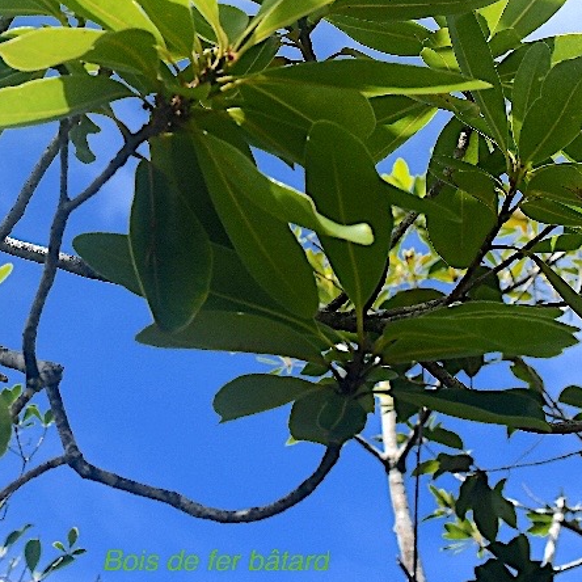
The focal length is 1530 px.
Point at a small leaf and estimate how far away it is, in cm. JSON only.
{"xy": [168, 249], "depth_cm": 57.2}
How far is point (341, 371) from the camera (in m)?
0.67
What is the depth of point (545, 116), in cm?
63.2
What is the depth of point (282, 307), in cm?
60.5
